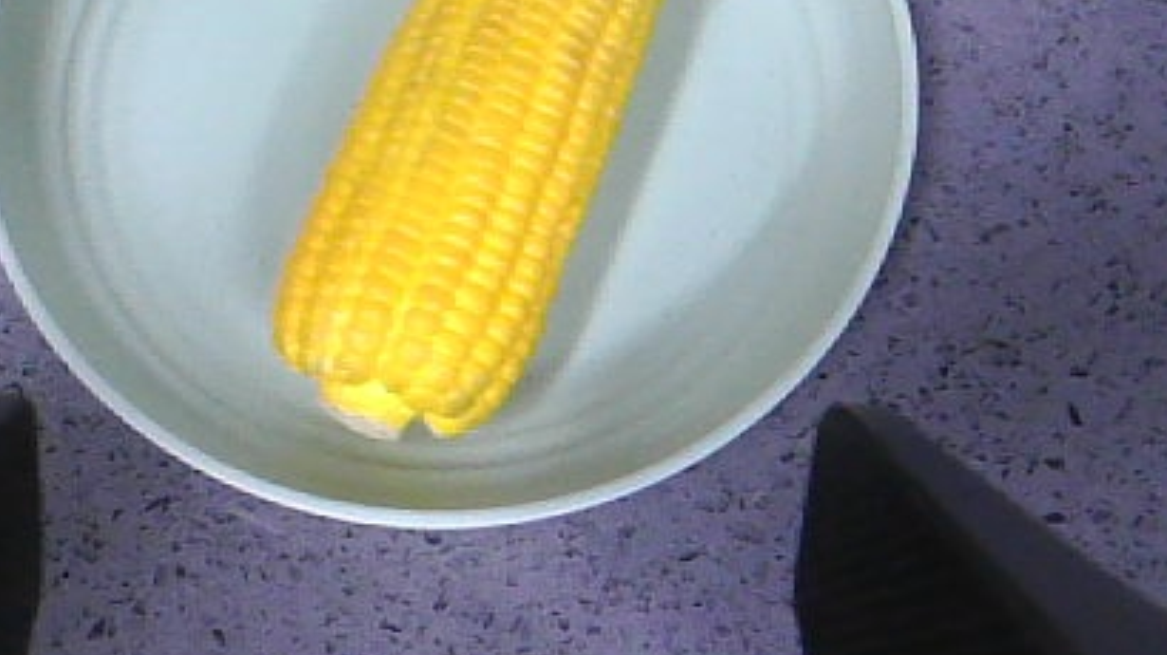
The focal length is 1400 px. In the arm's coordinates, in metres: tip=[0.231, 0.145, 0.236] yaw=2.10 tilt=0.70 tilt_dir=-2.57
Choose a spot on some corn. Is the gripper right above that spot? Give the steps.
Corn: pixel (442, 226)
Where the gripper would land: (436, 579)
Offset right in the picture ~ 0.000 m
Offset up in the picture ~ 0.060 m
Picture right, in the arm's axes = (cos(yaw), sin(yaw)) = (cos(2.10), sin(2.10)) = (-0.505, 0.863)
Picture up, in the arm's axes = (-sin(yaw), cos(yaw)) = (-0.863, -0.505)
Move = offset right * picture right + offset up * picture up = 0.000 * (-0.505, 0.863) + 0.060 * (-0.863, -0.505) = (-0.052, -0.030) m
Target = tip + move = (0.231, 0.145) + (-0.052, -0.030) = (0.179, 0.115) m
Length of the move = sqrt((-0.052)**2 + (-0.030)**2) = 0.060 m
Lined up (within 0.02 m)? 0.060 >= 0.02, so no
